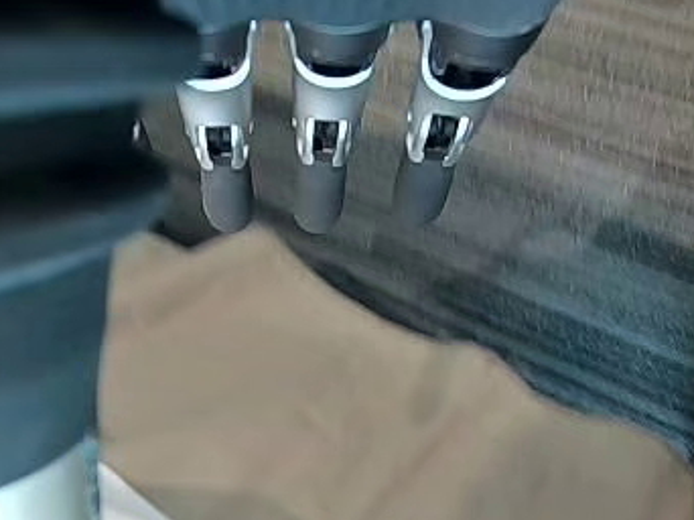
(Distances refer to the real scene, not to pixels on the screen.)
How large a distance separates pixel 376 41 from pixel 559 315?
23.27 inches

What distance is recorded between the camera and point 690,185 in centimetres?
61.3

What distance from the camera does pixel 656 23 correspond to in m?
0.59

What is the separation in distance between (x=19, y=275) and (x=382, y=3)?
0.05m

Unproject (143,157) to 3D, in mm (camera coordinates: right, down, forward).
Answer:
(-21, -10, 64)

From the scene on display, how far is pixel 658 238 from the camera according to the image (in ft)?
2.07

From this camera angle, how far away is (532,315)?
0.68m

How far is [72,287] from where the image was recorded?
0.200ft

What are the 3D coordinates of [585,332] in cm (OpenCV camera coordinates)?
(24.8, 7.9, 66.9)

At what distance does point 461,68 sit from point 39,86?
0.09m

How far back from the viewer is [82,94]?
0.177ft

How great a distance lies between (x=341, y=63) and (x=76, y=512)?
10.7cm

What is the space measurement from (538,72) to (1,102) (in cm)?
64.3

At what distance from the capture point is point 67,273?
0.06 m

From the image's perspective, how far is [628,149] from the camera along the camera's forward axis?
0.62 m

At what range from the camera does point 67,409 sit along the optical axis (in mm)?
64

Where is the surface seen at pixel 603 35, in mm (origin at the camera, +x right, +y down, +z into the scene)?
(222, -191, 608)

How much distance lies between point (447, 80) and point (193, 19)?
7.3 centimetres
